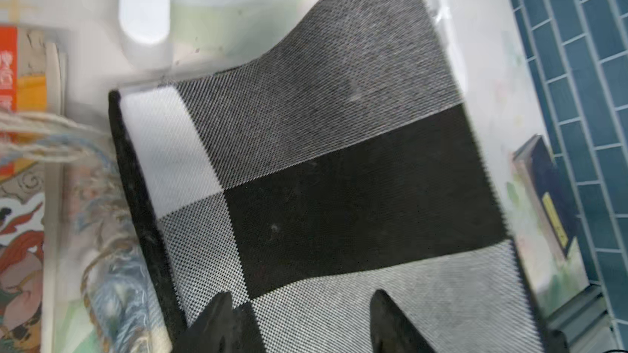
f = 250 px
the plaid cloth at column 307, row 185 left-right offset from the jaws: right by 0.004 meters
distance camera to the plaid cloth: 0.168 meters
